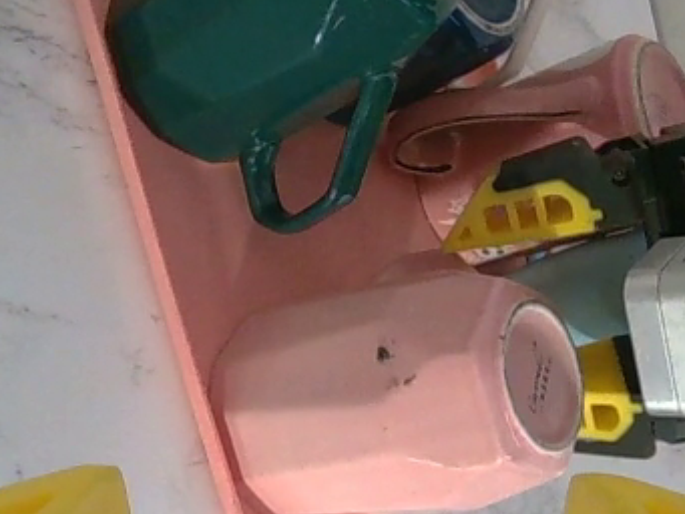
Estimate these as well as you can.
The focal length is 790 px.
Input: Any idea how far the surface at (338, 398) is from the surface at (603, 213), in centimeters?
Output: Roughly 10.7 cm.
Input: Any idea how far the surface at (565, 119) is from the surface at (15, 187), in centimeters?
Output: Roughly 22.3 cm.
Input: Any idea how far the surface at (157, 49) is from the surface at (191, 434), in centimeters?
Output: Roughly 13.4 cm.
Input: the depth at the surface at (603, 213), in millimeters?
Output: Roughly 262 mm.
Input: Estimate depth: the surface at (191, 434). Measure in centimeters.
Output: Roughly 27.8 cm.
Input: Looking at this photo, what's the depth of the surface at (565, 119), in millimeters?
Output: Roughly 340 mm.
